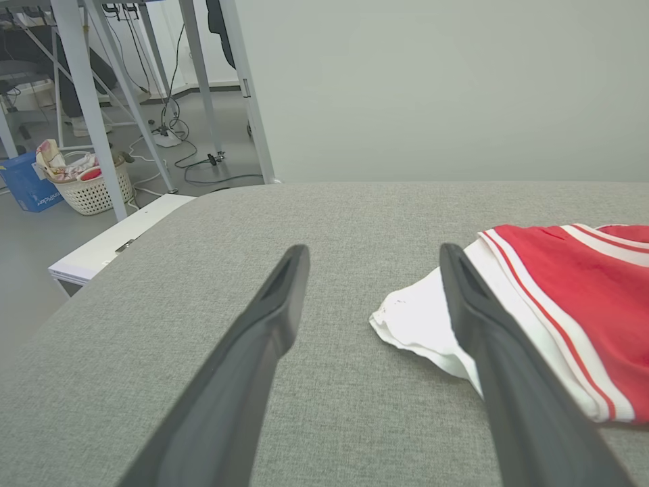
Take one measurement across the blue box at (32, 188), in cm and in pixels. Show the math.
Physical size ≈ 21.3 cm
Edges: (14, 158), (45, 209)
Size in the image = √((45 − 14)² + (209 − 158)²) = 60 px
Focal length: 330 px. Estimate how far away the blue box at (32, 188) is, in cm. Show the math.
Depth = focal length × physical size ÷ size in the image = 330 × 21.3 ÷ 60 = 117.2 cm
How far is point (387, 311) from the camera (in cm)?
23.1
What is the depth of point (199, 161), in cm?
158.0
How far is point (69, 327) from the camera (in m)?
0.27
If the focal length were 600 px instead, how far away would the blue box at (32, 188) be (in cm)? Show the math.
Depth = focal length × physical size ÷ size in the image = 600 × 21.3 ÷ 60 = 213.0 cm
